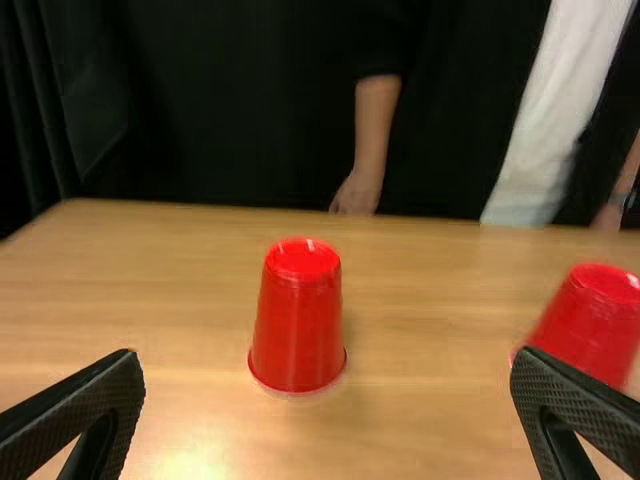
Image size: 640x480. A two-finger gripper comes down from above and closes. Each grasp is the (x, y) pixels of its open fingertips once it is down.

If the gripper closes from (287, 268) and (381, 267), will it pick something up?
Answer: No

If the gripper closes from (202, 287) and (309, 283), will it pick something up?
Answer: No

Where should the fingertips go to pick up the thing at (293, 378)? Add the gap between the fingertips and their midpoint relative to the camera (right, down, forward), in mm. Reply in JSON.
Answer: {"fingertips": [[246, 292], [354, 298]], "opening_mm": 89, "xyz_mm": [-19, 48, 324]}

